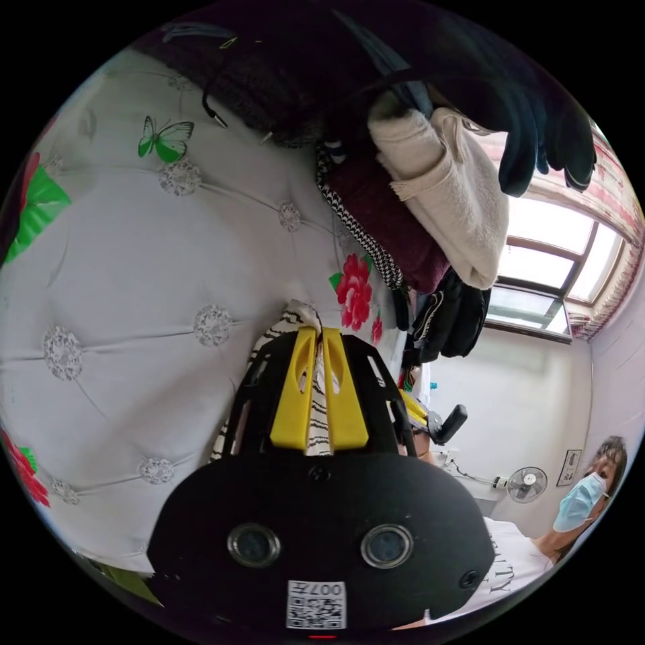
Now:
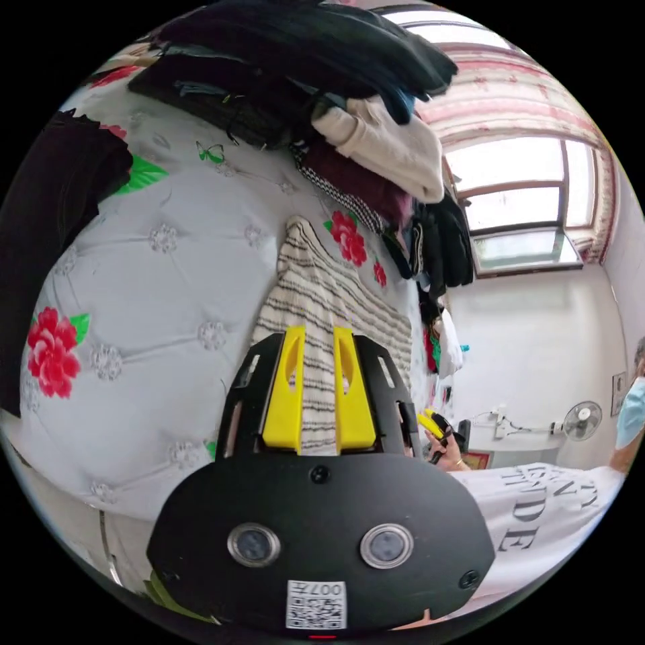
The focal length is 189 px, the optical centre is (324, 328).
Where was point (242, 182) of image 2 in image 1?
[209, 206]
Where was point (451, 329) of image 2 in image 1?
[427, 375]
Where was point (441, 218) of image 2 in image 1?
[467, 294]
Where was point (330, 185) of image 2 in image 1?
[356, 222]
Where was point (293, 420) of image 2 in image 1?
moved
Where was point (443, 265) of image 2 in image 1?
[447, 338]
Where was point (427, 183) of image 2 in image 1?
[483, 268]
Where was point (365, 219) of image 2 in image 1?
[383, 268]
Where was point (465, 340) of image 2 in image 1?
[435, 378]
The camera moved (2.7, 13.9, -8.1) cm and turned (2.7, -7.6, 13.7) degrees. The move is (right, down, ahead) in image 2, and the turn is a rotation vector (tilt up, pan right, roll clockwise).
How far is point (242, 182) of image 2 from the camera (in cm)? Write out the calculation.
In image 1: (209, 206)
Lens distortion: too large to triangulate
Depth ≈ 20.1 cm
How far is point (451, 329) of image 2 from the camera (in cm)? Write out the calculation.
In image 1: (427, 375)
Lens distortion: too large to triangulate
Depth ≈ 87.4 cm
